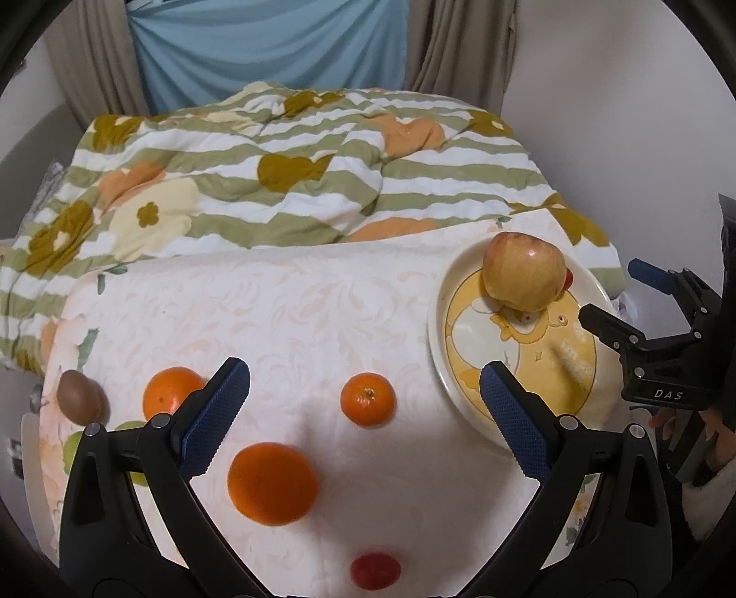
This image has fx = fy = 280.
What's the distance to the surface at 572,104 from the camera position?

Maybe 23.5 inches.

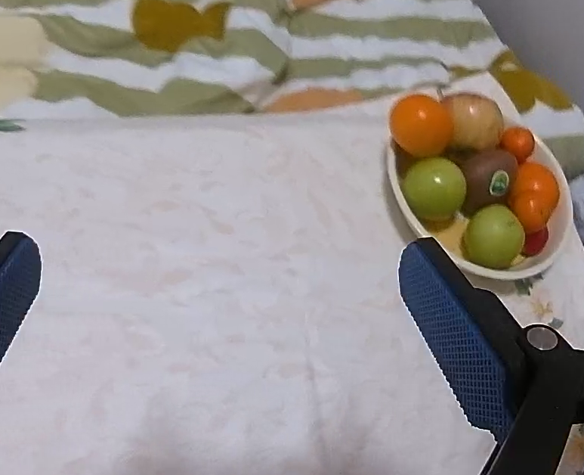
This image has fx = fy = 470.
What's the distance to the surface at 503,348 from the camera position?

Maybe 3.2 inches.

